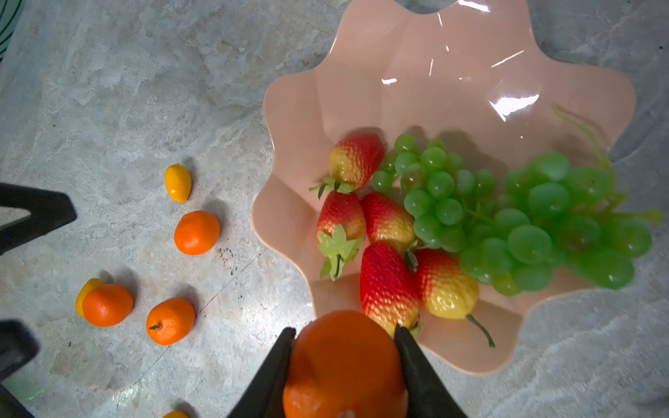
By how much does the camera's distance to the loose tangerine at pixel column 195, row 233 exceed its distance to the fruit bowl at pixel column 506, row 101 in cm?
=> About 4.5 centimetres
Measure the straight-line distance from the fruit bowl at pixel column 506, row 101 to the loose tangerine at pixel column 195, row 233. Use cm.
=> About 29.7 centimetres
How far does the table at pixel column 108, row 90 lie from the point of view of this shot in cm?
=> About 30.2 centimetres
Are the camera and the spot at column 608, row 60 separated by more than 8 centimetres? Return a boolean.
=> True
From the camera's viewpoint, is the spot at column 382, row 52 closer in than the spot at column 135, row 226? Return a boolean.
=> True
Could you estimate how far the spot at column 397, row 395 is from the camera in cm?
=> About 7.3 centimetres
